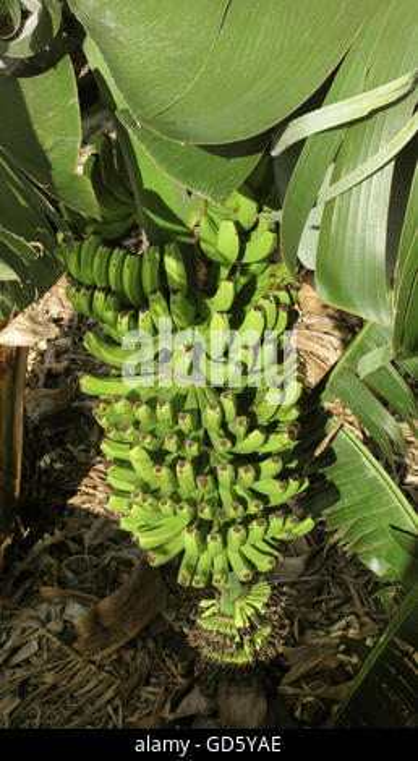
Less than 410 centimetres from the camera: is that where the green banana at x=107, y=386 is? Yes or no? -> yes
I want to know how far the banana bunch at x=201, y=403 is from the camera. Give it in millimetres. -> About 1848 millimetres.
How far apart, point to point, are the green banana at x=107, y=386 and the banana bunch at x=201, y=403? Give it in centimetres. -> Just about 20.0 centimetres.
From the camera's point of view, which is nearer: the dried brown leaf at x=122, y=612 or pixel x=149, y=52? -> Pretty sure it's pixel x=149, y=52.
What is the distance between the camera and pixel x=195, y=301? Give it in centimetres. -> I'd say 180.5 centimetres.
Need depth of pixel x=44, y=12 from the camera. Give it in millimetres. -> It's 1396 millimetres away.
